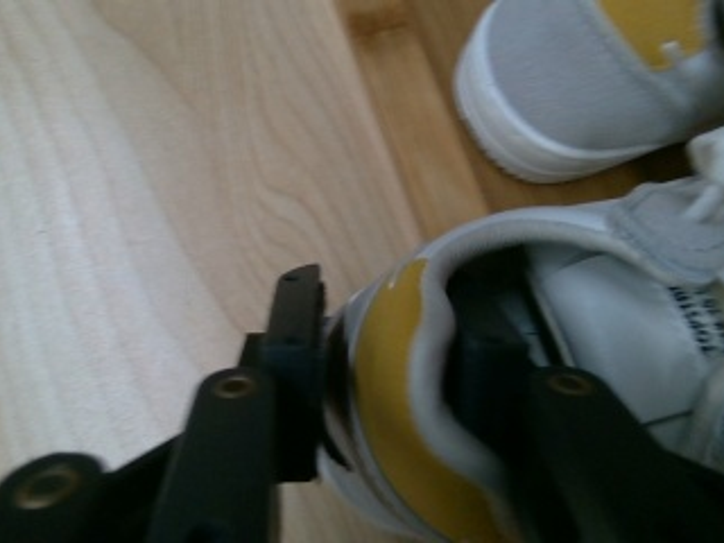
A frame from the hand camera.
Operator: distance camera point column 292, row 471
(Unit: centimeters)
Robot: 7.7
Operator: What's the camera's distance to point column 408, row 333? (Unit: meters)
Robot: 0.079
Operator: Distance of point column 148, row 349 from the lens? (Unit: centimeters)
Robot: 14.2
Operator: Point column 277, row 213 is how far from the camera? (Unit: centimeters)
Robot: 15.8
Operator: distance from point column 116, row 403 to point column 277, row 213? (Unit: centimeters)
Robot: 7.4
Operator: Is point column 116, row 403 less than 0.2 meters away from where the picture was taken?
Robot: Yes.
